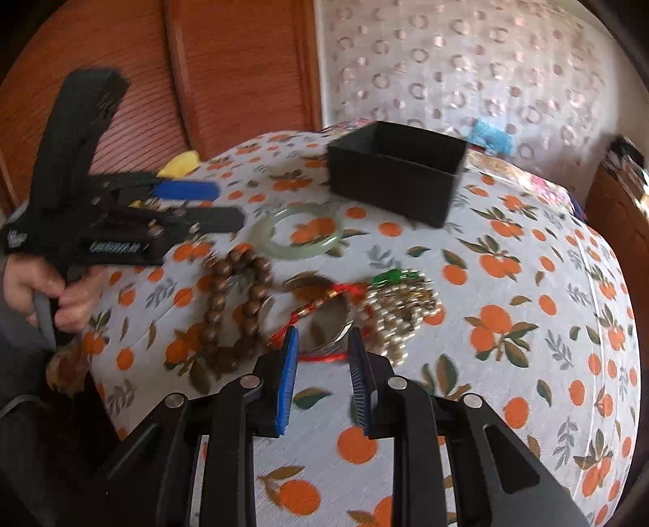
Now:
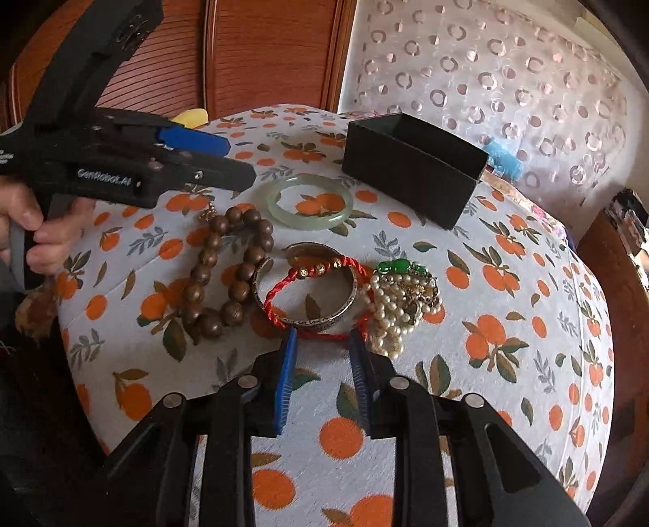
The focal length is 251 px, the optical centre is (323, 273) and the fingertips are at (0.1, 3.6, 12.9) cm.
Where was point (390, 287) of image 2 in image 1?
[386, 299]
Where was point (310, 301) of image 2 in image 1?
[314, 328]
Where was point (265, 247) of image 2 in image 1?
[265, 283]
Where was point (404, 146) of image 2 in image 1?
[381, 157]
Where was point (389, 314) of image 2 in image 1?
[388, 325]
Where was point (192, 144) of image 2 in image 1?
[184, 195]
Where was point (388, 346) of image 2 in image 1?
[391, 355]
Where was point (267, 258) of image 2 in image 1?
[269, 295]
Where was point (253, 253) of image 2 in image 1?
[256, 291]
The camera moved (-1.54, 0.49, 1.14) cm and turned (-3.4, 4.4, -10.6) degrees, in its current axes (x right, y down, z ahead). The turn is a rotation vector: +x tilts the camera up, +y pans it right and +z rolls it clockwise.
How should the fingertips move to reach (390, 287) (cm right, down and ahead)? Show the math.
Match in image 1: (386, 299)
Lens distortion: small
Without the rotation = (386, 299) rotated by (3.4, -4.4, 10.6) degrees = (361, 293)
Disparity in x = 361 − 390 = -29 px
Pixels from centre = 361 − 323 = 38 px
Depth = (focal length × move right − pixels from centre × move ahead) / disparity = (251 × (-1.54) − 38 × 1.14) / (-29) = (-386.54 − 43.32) / (-29) = -429.86 / (-29) = 14.8 cm
Right of the camera ≈ 4.1 cm
Down from the camera ≈ 0.8 cm
Offset = (right, down, depth) − fingertips = (4.1, 0.8, 14.8) − (0.1, 3.6, 12.9) = (4.0, -2.8, 1.9) cm
Would closing now pinch that exact spot? no
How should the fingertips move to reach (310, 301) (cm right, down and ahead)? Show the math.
Match in image 1: (314, 328)
Lens distortion: small
Without the rotation = (314, 328) rotated by (3.4, -4.4, 10.6) degrees = (286, 309)
Disparity in x = 286 − 310 = -24 px
Pixels from centre = 286 − 323 = -37 px
Depth = (focal length × move right − pixels from centre × move ahead) / disparity = (251 × (-1.54) − (-37) × 1.14) / (-24) = (-386.54 − (-42.18)) / (-24) = -344.36 / (-24) = 14.3 cm
Right of the camera = (x − centre x) × depth / focal length = (310 − 323) × 14.3 / 251 = -0.7 cm
Down from the camera = (y − centre y) × depth / focal length = (301 − 273) × 14.3 / 251 = 1.6 cm
Offset = (right, down, depth) − fingertips = (-0.7, 1.6, 14.3) − (0.1, 3.6, 12.9) = (-0.8, -2.0, 1.4) cm
Would closing now pinch that exact spot? no
